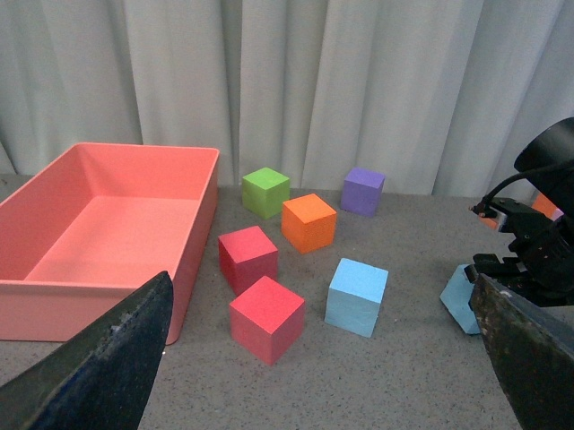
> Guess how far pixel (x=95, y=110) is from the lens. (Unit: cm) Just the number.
62.5
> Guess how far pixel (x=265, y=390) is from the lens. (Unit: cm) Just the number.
36.1
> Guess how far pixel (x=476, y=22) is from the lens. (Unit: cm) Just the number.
55.3
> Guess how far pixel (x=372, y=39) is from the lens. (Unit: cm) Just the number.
56.6
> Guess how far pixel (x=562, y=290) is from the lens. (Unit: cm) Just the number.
32.5
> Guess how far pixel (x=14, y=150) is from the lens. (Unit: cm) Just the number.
69.1
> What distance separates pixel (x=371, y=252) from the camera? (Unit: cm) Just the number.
56.4
